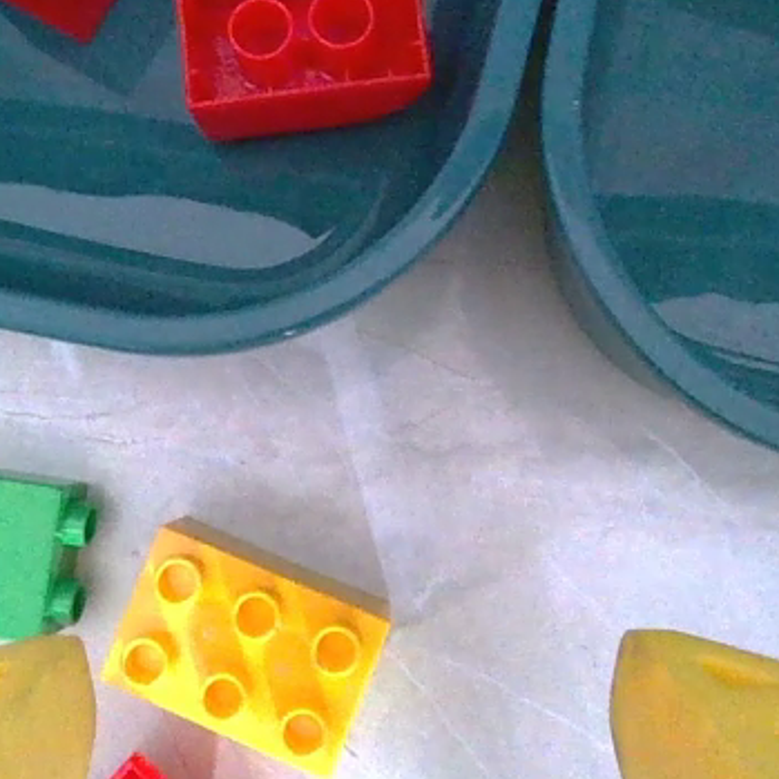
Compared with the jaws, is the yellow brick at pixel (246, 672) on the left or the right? left
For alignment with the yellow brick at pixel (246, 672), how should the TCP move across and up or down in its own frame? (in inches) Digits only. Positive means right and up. (-0.7, -2.1)
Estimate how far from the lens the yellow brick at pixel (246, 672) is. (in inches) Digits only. 6.4
